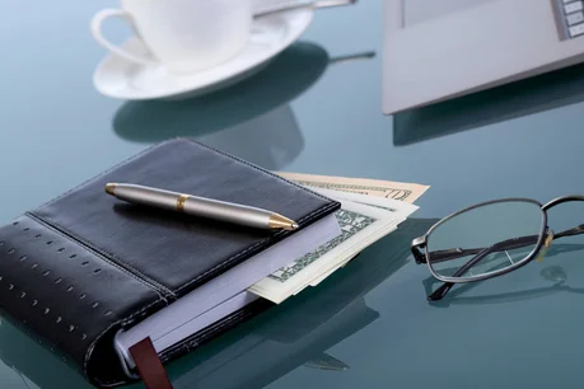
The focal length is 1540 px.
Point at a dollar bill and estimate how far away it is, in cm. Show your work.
Pixel: (339, 247)
Edge pixels: (261, 296), (401, 201)
Size in the image = √((401 - 261)² + (296 - 201)²) = 169 px
Actual size ≈ 7.4 cm
Depth = focal length · actual size / size in the image = 1540 · 7.4 / 169 = 67.4 cm
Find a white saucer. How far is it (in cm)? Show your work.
Pixel: (210, 79)
Edge pixels: (103, 94), (312, 18)
Size in the image = √((312 - 103)² + (94 - 18)²) = 222 px
Actual size ≈ 13.2 cm
Depth = focal length · actual size / size in the image = 1540 · 13.2 / 222 = 91.6 cm
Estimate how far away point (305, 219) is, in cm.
65.7
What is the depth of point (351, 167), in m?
0.776
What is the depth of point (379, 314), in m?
0.656
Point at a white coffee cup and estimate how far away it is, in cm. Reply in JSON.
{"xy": [185, 10], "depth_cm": 86.1}
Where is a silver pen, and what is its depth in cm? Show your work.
Pixel: (202, 206)
Edge pixels: (106, 188), (297, 226)
Size in the image = √((297 - 106)² + (226 - 188)²) = 195 px
Actual size ≈ 8.5 cm
Depth = focal length · actual size / size in the image = 1540 · 8.5 / 195 = 67.1 cm
